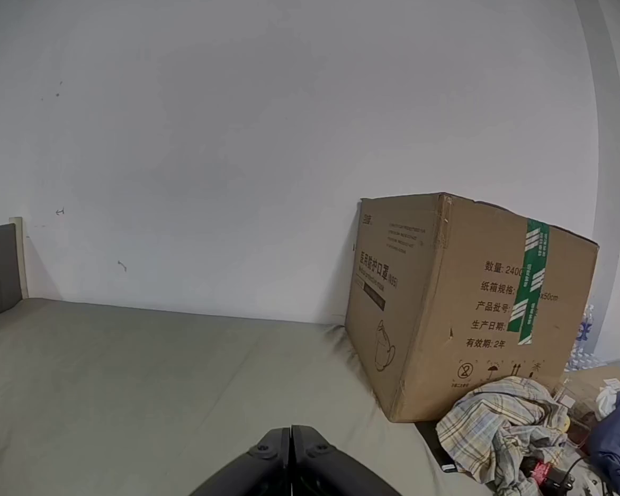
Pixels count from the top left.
[request] What's the range from the camera to the spot at pixel (345, 179) (cm)?
[reply] About 110.1cm.
[request] Please report the distance between the lens and the spot at pixel (467, 332). Use cm.
[reply] About 52.8cm.
[request] Find the depth of the spot at pixel (102, 296). Use cm.
[reply] About 110.4cm.
[request] what is distance between the spot at pixel (319, 46) and the spot at pixel (153, 479)
Use cm.
[reply] About 136.7cm.
